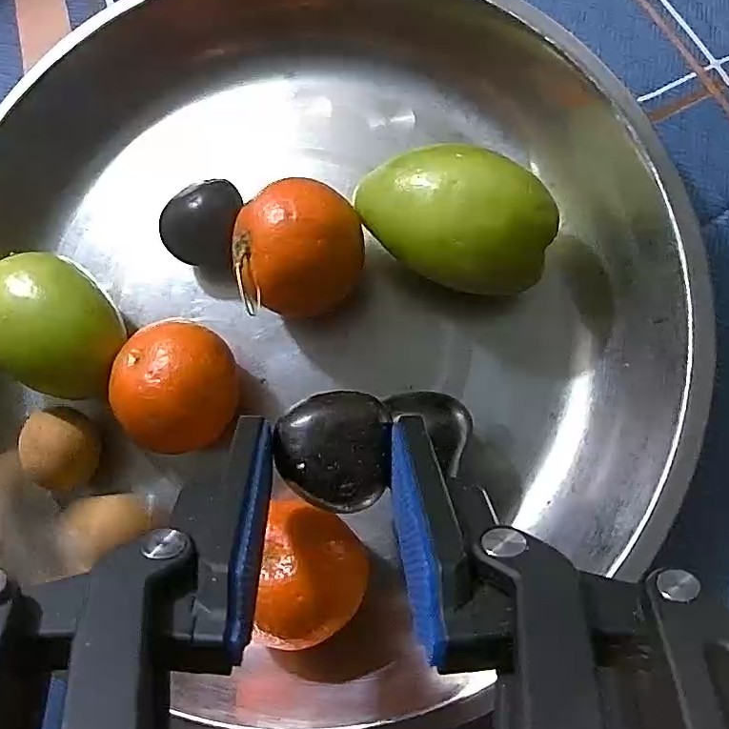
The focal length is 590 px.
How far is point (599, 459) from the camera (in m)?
0.14
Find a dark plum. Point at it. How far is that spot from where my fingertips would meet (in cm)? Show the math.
Where the fingertips would meet: pixel (330, 444), depth ≈ 12.9 cm
Dark plum: pixel (333, 448), depth ≈ 11.4 cm
Forward = object depth − fingertip depth = 11.4 − 12.9 = -1.5 cm
Right of the fingertips ≈ 0.0 cm
Down from the fingertips ≈ -0.3 cm
Straight-line distance = √(forward² + right² + down²) = √((-1.5)² + 0.0² + (-0.3)²) = 1.5 cm
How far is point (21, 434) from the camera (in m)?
0.16
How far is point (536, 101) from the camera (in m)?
0.16
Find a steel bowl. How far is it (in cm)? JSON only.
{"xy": [660, 239], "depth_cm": 13.4}
